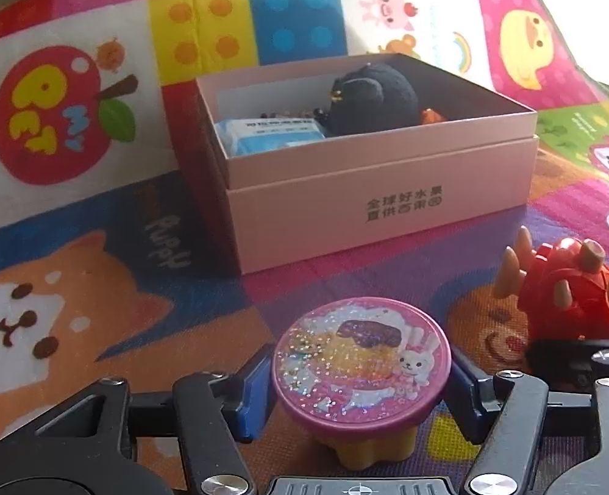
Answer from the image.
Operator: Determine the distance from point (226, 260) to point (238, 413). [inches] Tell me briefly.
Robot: Best guess: 6.6 inches.
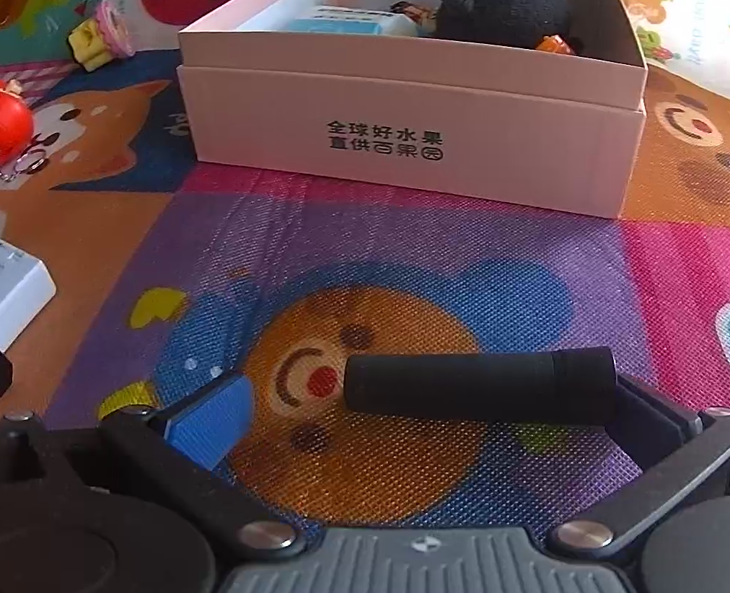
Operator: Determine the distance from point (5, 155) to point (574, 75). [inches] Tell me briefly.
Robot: Best guess: 12.1 inches.
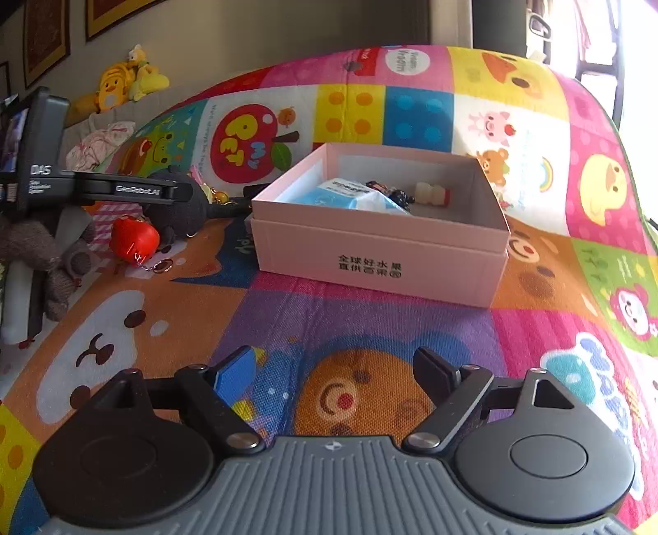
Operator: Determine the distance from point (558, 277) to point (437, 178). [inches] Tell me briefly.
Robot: Best guess: 7.3 inches.
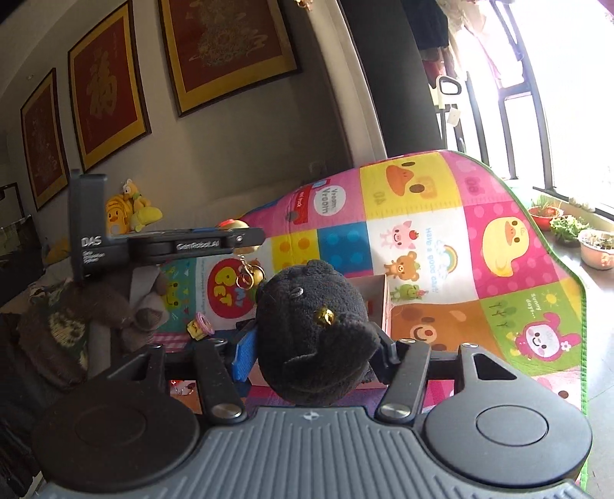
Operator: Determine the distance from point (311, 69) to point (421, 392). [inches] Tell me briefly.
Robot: Best guess: 56.2 inches.
